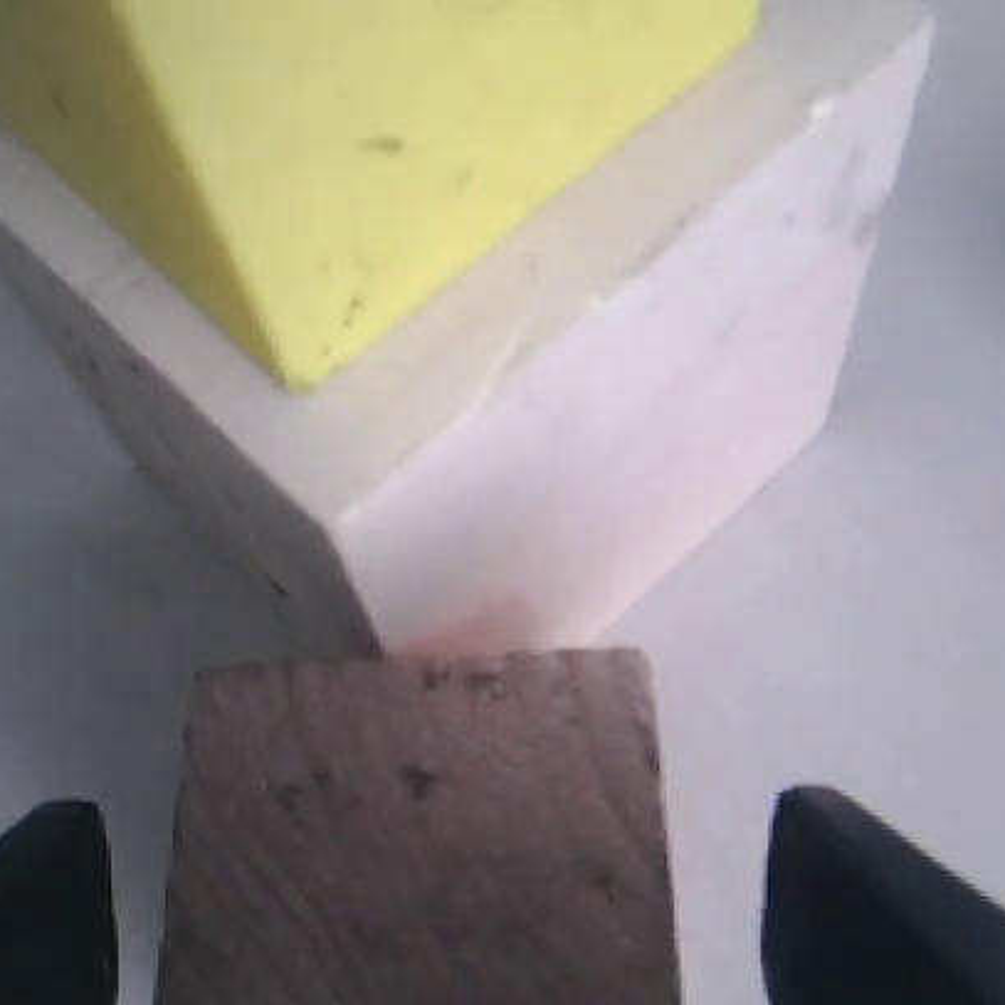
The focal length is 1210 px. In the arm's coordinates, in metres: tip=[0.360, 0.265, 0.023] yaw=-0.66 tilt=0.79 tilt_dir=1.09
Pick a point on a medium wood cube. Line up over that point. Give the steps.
Medium wood cube: at (421, 917)
Spot straight below the gripper: (439, 889)
Offset right in the picture: about -0.002 m
Offset up in the picture: about -0.003 m
Picture right, in the arm's axes = (cos(yaw), sin(yaw)) = (cos(-0.66), sin(-0.66)) = (0.790, -0.613)
Picture up, in the arm's axes = (-sin(yaw), cos(yaw)) = (0.613, 0.790)
Move = offset right * picture right + offset up * picture up = -0.002 * (0.790, -0.613) + (-0.003) * (0.613, 0.790) = (-0.003, -0.001) m
Goal = tip + move = (0.360, 0.265) + (-0.003, -0.001) = (0.357, 0.264) m
Length of the move = sqrt((-0.003)^2 + (-0.001)^2) = 0.003 m
Already lined up (within 0.02 m)? 0.003 < 0.02, so yes
